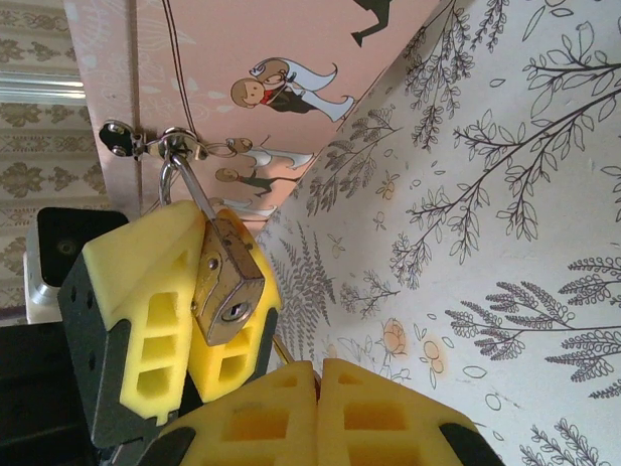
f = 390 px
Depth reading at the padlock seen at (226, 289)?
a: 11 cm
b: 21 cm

a

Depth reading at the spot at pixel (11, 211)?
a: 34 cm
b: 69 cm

b

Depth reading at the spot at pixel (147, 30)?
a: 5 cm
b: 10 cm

b

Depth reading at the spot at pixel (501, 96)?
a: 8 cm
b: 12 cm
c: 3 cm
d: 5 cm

b

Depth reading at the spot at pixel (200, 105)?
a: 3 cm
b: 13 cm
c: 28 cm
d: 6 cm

b

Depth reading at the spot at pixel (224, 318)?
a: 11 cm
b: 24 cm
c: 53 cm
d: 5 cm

a

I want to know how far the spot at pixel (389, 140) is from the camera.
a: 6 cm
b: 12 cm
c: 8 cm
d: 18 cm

d

